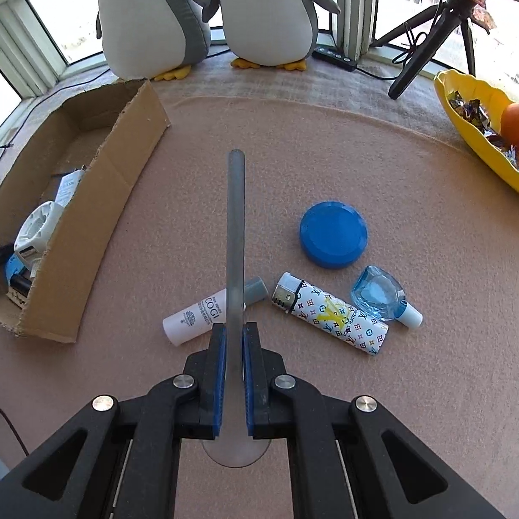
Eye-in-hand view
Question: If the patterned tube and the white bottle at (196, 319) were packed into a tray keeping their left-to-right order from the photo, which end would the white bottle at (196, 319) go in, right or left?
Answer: left

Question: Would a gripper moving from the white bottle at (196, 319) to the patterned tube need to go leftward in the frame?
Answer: no

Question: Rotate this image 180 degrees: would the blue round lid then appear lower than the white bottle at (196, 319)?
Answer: yes

